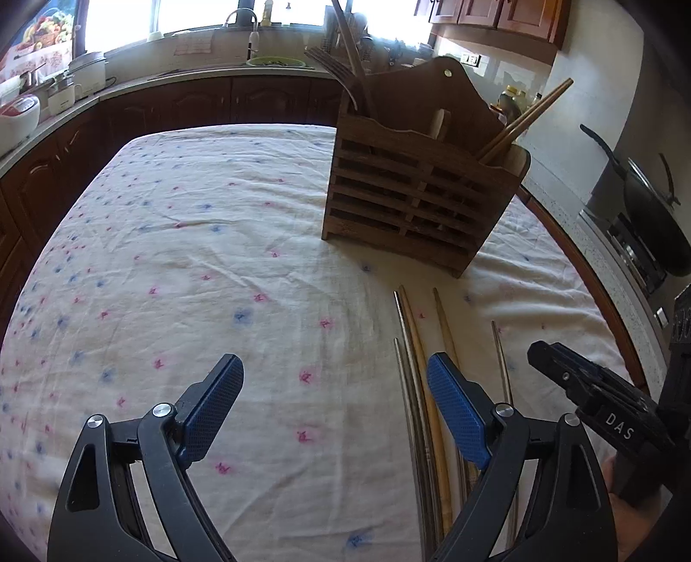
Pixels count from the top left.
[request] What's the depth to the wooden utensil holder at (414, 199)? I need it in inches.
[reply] 7.6 in.
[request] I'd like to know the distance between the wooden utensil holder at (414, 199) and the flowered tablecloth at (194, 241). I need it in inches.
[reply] 7.4 in.
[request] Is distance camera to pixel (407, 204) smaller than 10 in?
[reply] Yes.
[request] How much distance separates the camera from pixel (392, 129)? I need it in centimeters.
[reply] 15.7 cm.
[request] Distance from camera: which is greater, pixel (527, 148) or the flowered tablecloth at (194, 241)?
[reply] Pixel (527, 148).
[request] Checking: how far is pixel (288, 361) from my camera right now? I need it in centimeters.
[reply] 16.0 cm.
